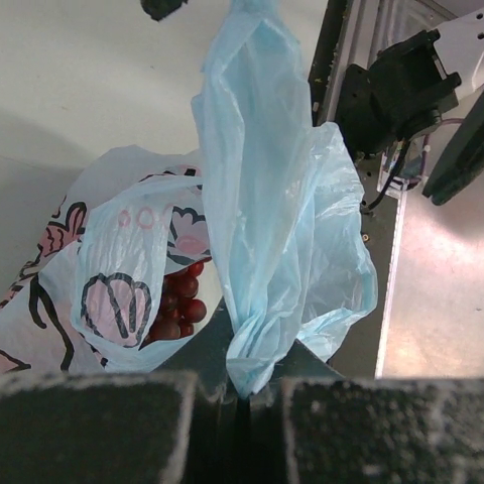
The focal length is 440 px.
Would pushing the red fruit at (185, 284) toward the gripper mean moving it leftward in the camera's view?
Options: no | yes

no

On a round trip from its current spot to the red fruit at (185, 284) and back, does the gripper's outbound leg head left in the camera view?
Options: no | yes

yes

